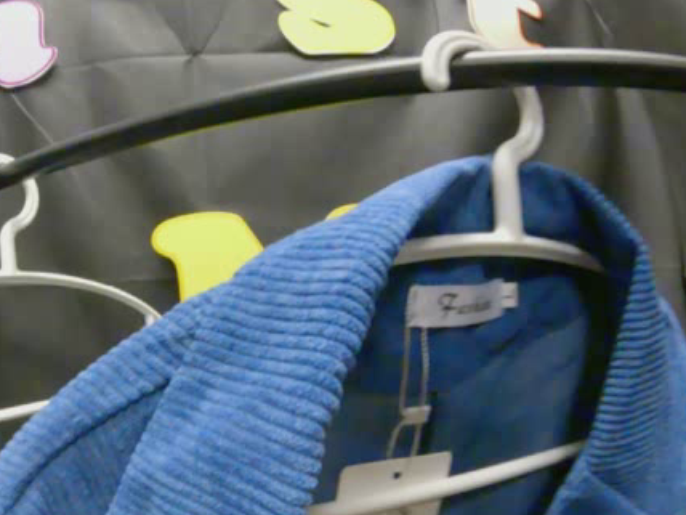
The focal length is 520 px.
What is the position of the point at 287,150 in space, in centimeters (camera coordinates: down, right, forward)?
(-15.7, -6.3, 65.5)

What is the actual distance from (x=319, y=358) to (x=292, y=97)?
4.84 inches

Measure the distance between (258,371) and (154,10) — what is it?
72.2 centimetres

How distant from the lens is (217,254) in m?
0.612

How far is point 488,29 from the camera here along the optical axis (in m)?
0.730

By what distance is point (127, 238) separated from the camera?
60.4 centimetres

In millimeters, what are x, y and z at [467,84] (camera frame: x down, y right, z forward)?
(-71, 50, 175)

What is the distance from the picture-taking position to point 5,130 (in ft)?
1.884

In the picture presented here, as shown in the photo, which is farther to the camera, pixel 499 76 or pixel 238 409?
pixel 499 76

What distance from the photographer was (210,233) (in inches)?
24.16

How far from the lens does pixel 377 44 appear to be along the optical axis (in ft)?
2.283

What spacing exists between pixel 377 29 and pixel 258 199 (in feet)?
1.153

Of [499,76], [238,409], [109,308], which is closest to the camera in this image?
[238,409]

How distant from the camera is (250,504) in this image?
89 mm

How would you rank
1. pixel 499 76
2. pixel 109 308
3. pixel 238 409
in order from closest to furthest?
pixel 238 409, pixel 499 76, pixel 109 308

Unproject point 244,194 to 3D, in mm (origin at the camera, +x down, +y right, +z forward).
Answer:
(-90, -120, 639)

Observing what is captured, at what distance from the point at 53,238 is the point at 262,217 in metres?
0.271

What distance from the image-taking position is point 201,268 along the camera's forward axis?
0.607m

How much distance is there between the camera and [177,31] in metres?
0.637

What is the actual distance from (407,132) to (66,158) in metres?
0.549

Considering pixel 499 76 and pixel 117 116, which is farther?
pixel 117 116

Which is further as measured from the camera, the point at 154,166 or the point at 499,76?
the point at 154,166

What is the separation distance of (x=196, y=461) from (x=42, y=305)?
59.4 centimetres
